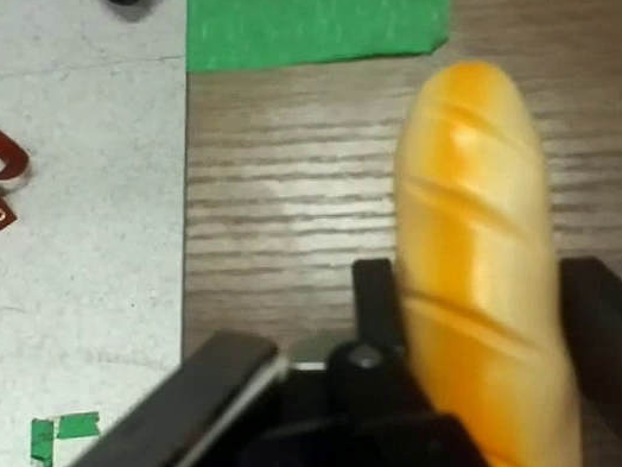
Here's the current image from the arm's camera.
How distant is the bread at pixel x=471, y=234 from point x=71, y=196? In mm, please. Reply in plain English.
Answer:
Somewhere around 879 millimetres.
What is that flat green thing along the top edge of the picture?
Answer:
It looks like a strip of green tape stuck to the wood-grain surface.
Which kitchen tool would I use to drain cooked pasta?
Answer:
A colander
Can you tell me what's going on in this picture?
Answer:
A robot gripper holds a bread-shaped object above a wood-grain surface, with a speckled pale surface and some green tape nearby.
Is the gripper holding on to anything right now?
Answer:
Yes, it has what looks like a toy loaf of bread between its black fingers.
